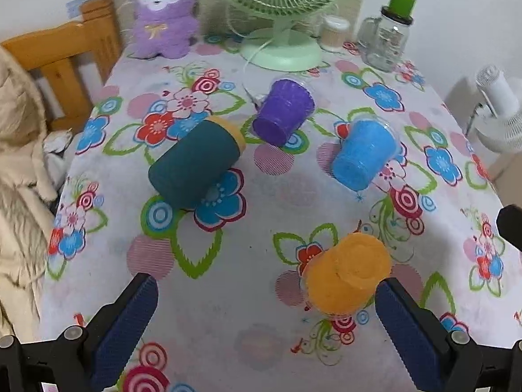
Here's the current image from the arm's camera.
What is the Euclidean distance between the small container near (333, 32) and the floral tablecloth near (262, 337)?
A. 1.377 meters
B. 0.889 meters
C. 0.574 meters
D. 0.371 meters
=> C. 0.574 meters
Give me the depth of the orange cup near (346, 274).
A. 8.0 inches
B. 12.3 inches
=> A. 8.0 inches
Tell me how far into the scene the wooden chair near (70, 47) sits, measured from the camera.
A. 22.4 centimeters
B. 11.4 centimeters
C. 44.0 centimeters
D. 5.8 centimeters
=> C. 44.0 centimeters
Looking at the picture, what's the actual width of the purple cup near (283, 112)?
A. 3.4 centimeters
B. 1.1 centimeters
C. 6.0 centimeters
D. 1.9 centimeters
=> C. 6.0 centimeters
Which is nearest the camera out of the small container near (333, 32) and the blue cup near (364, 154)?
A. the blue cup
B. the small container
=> A. the blue cup
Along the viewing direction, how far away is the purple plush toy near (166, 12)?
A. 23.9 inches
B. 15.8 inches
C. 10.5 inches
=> B. 15.8 inches
